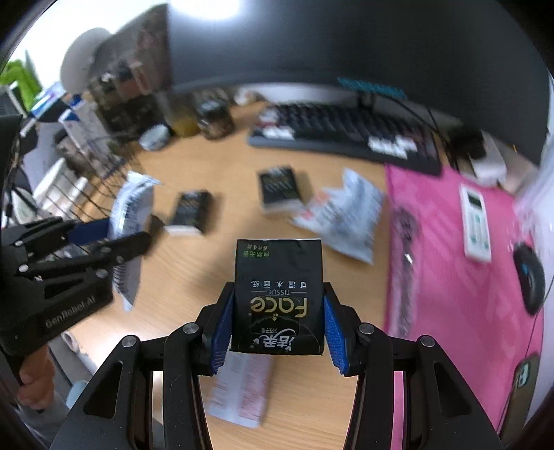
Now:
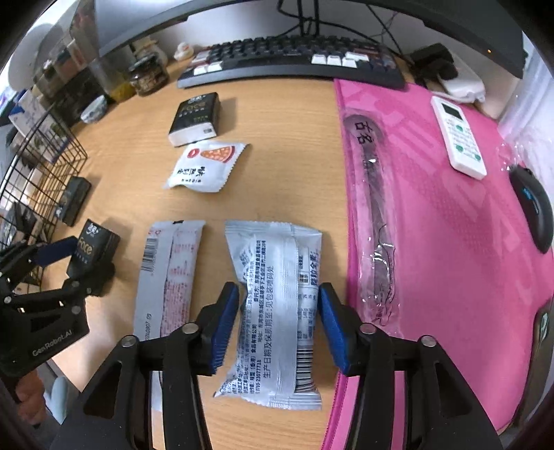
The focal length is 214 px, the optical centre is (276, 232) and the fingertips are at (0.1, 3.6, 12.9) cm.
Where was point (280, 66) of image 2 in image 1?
[344, 146]
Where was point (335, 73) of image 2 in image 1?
[387, 159]
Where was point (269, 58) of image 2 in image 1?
[335, 136]
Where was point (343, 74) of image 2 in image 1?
[393, 161]
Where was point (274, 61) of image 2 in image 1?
[338, 139]
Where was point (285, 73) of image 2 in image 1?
[347, 153]
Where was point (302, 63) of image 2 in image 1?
[362, 147]
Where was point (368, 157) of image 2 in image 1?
[407, 252]
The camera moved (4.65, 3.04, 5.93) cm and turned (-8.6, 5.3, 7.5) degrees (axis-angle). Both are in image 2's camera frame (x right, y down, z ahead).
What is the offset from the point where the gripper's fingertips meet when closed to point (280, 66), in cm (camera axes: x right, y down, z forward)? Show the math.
In image 1: (344, 146)
Lens distortion: too large to triangulate
Depth: about 20.4 cm
Right of the camera: about 0.6 cm
Down from the camera: about -20.4 cm
From the fingertips = (right, down, depth) - fingertips = (0.6, -20.4, 20.4) - (0.1, 3.6, 12.9) = (0.5, -24.0, 7.5) cm
Would closing now pinch that exact spot? no
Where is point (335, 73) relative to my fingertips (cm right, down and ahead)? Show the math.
In image 1: (387, 159)
Lens distortion: too large to triangulate
Depth: about 19.7 cm
Right of the camera: about 7.1 cm
Down from the camera: about -19.1 cm
From the fingertips = (right, down, depth) - fingertips = (7.1, -19.1, 19.7) - (0.1, 3.6, 12.9) = (7.0, -22.7, 6.8) cm
Would closing now pinch that exact spot? no
